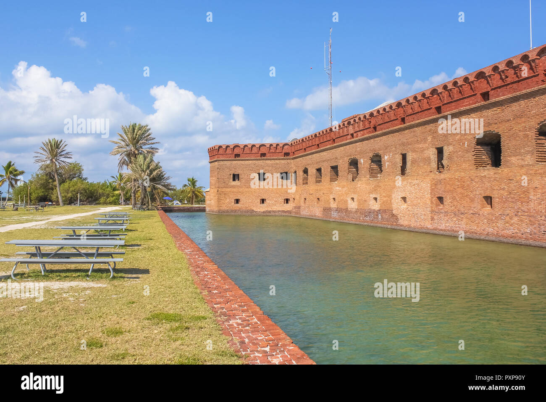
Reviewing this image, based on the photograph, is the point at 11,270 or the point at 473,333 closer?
the point at 473,333

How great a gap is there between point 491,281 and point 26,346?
7.56 metres

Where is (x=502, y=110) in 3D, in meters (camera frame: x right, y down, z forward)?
(8.11, -3.18, 13.62)

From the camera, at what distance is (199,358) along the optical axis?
3.36m

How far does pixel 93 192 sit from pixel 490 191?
5600 centimetres

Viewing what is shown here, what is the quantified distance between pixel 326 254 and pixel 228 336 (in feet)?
23.3

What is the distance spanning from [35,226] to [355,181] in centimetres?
1693

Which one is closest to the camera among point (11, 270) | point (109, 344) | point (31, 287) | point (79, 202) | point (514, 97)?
point (109, 344)

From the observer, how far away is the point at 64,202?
54344mm

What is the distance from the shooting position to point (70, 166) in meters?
63.8

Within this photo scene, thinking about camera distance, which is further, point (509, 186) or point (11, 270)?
point (509, 186)

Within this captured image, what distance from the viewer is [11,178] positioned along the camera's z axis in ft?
179

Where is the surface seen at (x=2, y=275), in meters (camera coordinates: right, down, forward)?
(-4.70, 1.29, 6.72)

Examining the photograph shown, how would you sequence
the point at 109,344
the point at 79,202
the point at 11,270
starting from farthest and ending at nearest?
the point at 79,202, the point at 11,270, the point at 109,344

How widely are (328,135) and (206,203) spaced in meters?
16.8

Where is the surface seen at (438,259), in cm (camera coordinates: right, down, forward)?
(424, 150, 989)

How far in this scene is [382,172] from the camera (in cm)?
2103

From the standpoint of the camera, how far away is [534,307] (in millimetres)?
5633

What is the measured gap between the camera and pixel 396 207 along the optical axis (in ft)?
64.5

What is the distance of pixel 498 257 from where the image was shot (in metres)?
10.3

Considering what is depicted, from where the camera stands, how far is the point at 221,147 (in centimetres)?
3609

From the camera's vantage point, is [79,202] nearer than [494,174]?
No

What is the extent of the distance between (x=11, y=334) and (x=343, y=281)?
5.24m
